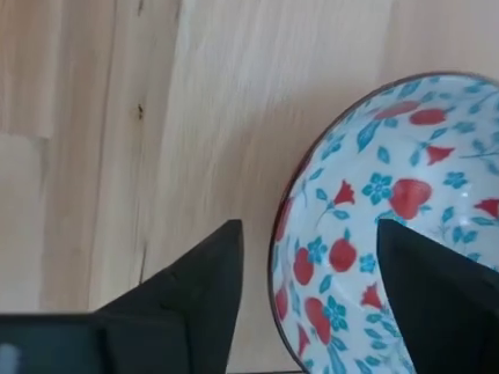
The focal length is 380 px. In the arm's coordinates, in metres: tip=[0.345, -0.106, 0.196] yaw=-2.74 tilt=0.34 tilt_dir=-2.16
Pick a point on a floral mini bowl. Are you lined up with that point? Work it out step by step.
Floral mini bowl: at (433, 159)
Going straight down, the gripper lands at: (258, 186)
Offset right in the picture ≈ 0.072 m
Offset up in the picture ≈ 0.013 m
Picture right, in the arm's axes = (cos(yaw), sin(yaw)) = (cos(-2.74), sin(-2.74)) = (-0.920, -0.391)
Picture up, in the arm's axes = (-sin(yaw), cos(yaw)) = (0.391, -0.920)
Move = offset right · picture right + offset up · picture up = 0.072 · (-0.920, -0.391) + 0.013 · (0.391, -0.920) = (-0.061, -0.040) m
Goal = tip + move = (0.345, -0.106) + (-0.061, -0.040) = (0.284, -0.146) m
Distance to move = √((-0.061)² + (-0.040)²) = 0.073 m
Lined up (within 0.02 m)? 0.073 ≥ 0.02, so no
